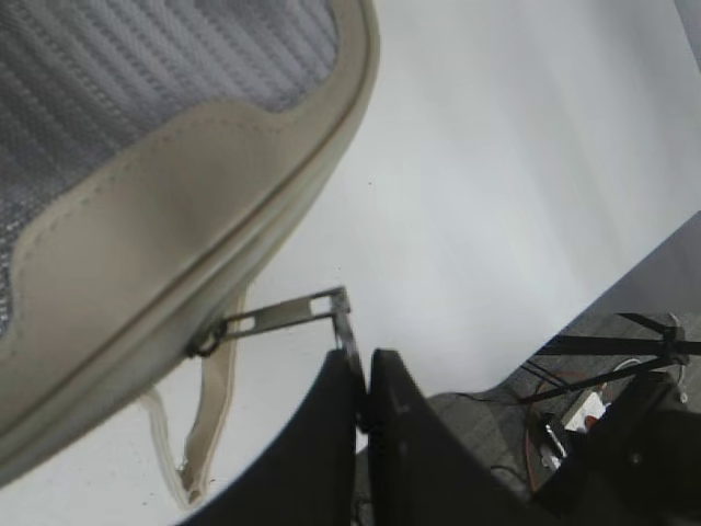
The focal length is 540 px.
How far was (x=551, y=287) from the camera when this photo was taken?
392mm

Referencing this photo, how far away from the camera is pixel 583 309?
0.408 m

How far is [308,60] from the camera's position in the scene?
0.300 m

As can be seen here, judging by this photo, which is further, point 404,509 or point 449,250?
point 449,250

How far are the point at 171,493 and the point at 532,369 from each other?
1.290 m

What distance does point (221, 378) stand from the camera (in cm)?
26.5

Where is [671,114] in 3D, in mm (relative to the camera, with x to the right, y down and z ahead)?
(291, -118, 493)

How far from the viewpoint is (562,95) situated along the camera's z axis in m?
0.418

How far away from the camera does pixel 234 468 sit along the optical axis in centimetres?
26.5

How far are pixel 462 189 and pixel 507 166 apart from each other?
4.7 cm

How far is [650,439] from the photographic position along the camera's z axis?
1.253 ft

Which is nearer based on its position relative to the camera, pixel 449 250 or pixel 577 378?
pixel 449 250

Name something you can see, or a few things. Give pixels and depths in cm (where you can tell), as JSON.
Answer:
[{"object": "loose cream strap", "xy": [209, 429], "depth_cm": 26.0}, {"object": "grey window", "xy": [130, 66]}, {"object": "zipper track", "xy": [287, 214]}]

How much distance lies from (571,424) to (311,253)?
4.676 feet

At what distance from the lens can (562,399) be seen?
152.0 cm

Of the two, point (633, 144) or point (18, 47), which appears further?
point (633, 144)

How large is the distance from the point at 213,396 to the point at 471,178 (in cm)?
21.4

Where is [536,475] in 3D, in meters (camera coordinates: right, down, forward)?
(0.493, 0.612, 1.444)
